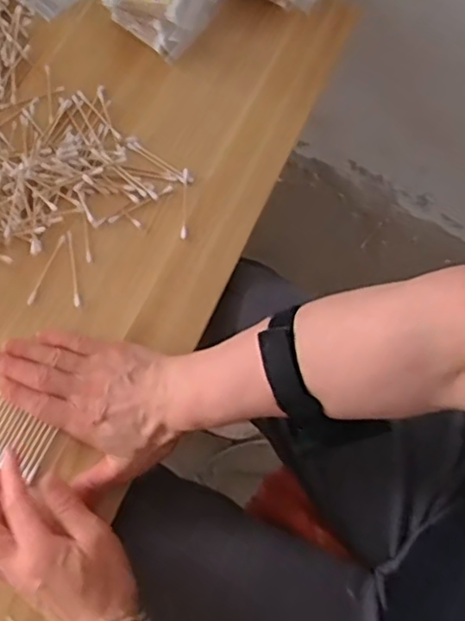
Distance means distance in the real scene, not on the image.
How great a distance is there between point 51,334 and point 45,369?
3.0 centimetres

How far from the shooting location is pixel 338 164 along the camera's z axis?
96.1 cm

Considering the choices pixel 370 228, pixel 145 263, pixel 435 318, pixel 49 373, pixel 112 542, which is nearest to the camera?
pixel 435 318

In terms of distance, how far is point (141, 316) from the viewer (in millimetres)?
509

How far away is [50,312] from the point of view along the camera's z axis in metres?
0.492

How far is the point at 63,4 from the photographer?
1.812 ft

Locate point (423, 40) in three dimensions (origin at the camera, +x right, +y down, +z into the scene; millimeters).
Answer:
(209, -296, 638)

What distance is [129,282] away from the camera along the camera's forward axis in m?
0.515

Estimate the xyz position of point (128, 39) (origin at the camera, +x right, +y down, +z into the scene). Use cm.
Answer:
(-10.5, -27.8, 56.0)

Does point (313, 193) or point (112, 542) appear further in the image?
point (313, 193)

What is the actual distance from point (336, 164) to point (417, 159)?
5.21 inches

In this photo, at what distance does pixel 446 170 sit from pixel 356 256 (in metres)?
0.189

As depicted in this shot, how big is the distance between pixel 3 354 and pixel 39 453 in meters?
0.079

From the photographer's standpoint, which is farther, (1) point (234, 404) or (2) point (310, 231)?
(2) point (310, 231)

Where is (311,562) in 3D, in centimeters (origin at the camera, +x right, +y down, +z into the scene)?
(5.3, 18.1, 50.7)

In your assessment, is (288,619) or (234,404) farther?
(288,619)

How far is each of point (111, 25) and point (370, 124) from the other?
43.5 cm

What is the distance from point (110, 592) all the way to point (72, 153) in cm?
34.0

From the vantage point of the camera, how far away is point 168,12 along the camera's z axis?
51.4cm

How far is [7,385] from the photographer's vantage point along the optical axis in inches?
18.28

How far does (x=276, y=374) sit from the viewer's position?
0.396 metres

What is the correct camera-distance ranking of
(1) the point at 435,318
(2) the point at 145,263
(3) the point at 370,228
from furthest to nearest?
(3) the point at 370,228 > (2) the point at 145,263 > (1) the point at 435,318

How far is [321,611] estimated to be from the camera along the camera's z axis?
0.477 meters
